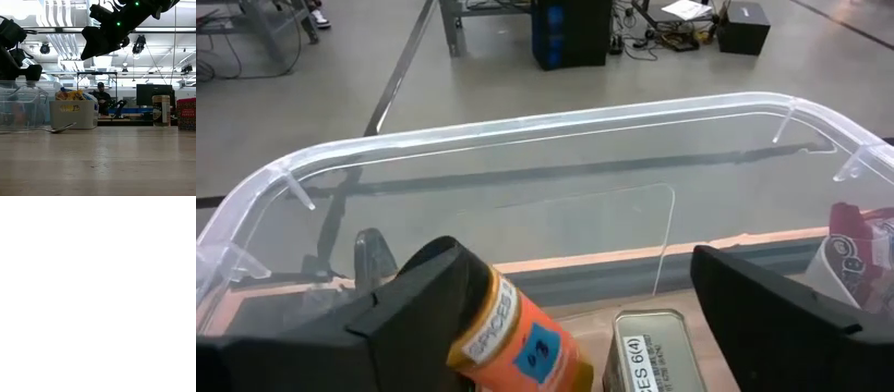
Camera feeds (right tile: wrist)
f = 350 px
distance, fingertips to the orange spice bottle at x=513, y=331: 2.6 inches
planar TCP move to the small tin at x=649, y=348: 1.3 inches right, 2.1 inches down
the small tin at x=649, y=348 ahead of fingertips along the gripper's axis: 0.8 inches
